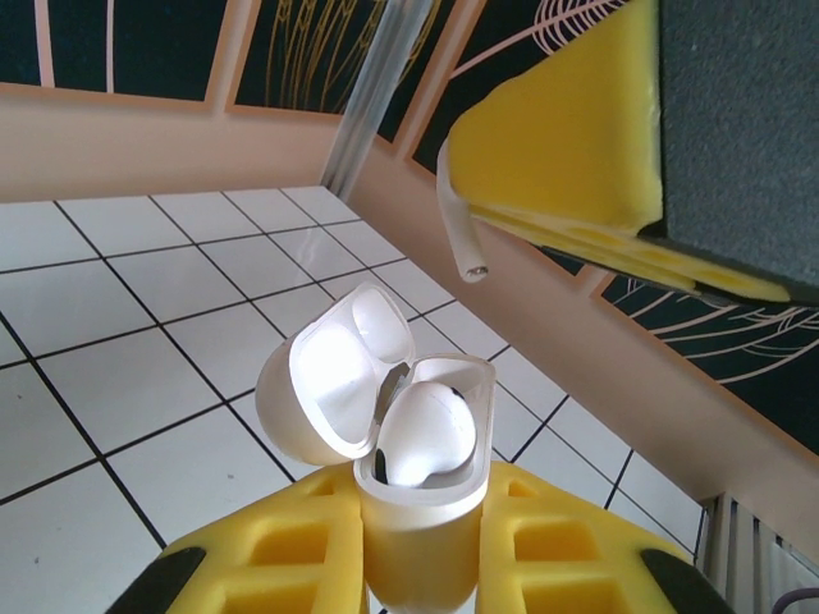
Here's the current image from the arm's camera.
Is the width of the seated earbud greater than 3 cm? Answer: no
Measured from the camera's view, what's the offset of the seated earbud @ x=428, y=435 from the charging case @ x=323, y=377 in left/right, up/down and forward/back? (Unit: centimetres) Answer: 1.7 cm right, 0.8 cm down, 0.7 cm back
